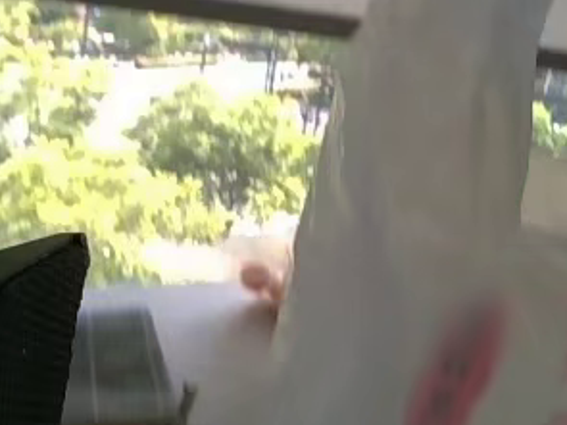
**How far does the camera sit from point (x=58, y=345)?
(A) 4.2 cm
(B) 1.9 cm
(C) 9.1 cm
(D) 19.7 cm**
C

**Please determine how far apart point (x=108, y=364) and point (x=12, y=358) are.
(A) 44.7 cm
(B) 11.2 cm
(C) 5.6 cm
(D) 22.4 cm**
A

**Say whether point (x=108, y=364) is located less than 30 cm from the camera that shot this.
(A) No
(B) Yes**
A

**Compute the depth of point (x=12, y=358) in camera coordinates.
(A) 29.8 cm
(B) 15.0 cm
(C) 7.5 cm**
C

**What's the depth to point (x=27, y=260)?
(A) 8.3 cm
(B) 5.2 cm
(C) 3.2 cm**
A

